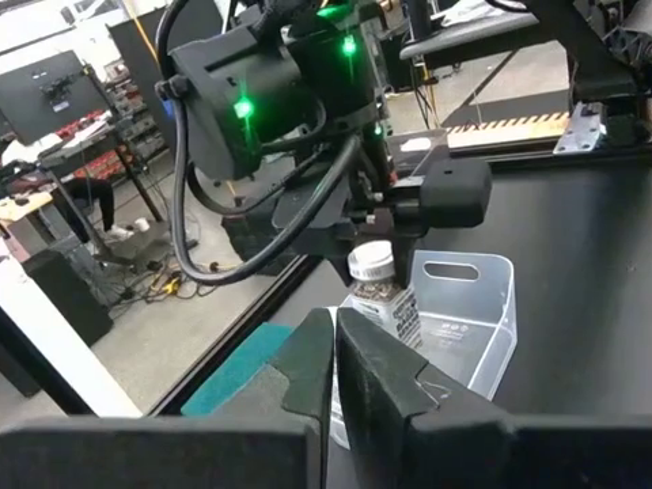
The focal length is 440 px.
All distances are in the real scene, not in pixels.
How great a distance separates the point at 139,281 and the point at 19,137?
4.063 feet

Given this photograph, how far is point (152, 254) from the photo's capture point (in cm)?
341.1

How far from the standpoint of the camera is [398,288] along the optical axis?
37.5 centimetres

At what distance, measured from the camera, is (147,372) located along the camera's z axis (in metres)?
2.15

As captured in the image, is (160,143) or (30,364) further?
(160,143)

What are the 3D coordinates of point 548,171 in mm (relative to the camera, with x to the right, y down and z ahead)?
(323, -106, 669)

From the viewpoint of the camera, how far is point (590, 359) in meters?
0.39

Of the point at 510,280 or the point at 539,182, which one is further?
the point at 539,182

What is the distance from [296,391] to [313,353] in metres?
0.01

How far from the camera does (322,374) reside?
0.230ft

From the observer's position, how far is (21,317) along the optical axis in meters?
1.18

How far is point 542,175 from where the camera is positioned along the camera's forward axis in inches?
26.30

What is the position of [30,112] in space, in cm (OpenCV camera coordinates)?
(-196.2, -88.0, 276.5)

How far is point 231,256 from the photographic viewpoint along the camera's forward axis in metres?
2.94

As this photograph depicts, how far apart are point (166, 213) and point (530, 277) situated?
3.66 meters

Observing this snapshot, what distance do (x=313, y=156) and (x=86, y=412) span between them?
1427 mm

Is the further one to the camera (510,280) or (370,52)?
(510,280)

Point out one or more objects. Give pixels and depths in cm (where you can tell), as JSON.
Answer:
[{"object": "clear bin", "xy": [459, 319]}, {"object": "white-lidded spice jar", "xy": [381, 291], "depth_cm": 37.1}, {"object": "dark tabletop", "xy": [616, 299], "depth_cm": 43.3}]
